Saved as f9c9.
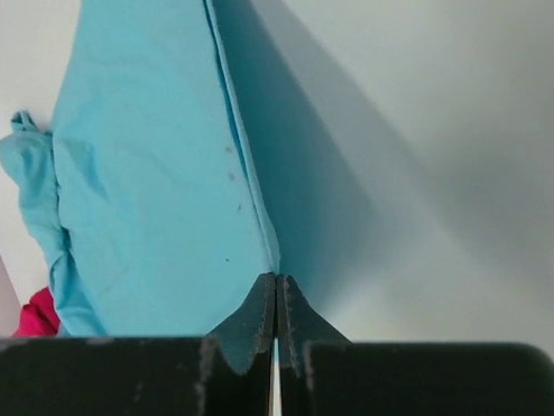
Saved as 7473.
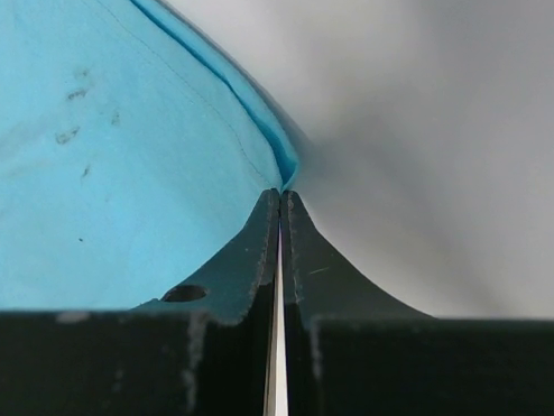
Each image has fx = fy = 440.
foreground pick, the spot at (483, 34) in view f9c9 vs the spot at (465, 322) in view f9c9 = spot at (483, 34) in view f9c9
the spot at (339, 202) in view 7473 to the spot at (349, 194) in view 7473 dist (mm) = 5
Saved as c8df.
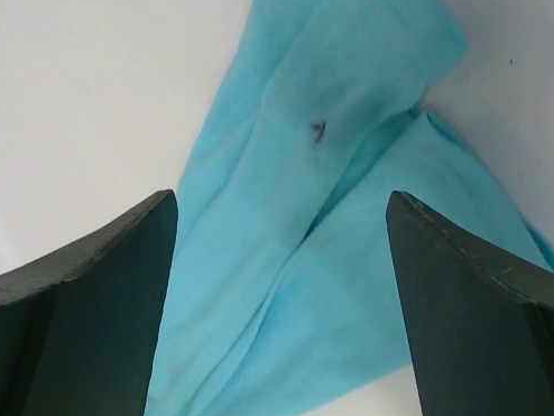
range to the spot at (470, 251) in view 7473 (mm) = 124
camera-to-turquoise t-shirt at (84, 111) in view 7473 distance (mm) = 197
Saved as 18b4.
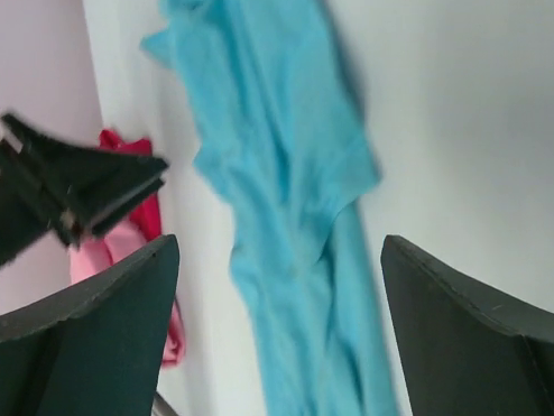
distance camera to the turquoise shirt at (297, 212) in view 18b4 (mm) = 285
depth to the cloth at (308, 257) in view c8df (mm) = 236
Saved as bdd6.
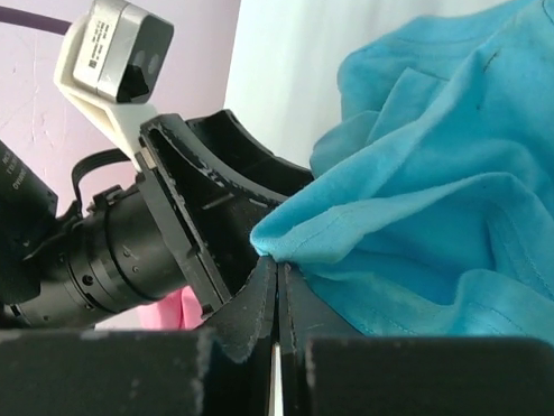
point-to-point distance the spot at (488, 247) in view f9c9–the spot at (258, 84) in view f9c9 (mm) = 168
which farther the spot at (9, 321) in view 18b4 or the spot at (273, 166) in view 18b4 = spot at (273, 166) in view 18b4
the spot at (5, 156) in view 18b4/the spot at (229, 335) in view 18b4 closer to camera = spot at (5, 156) in view 18b4
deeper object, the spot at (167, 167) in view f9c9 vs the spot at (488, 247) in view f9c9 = spot at (167, 167) in view f9c9
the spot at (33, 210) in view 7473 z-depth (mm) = 251
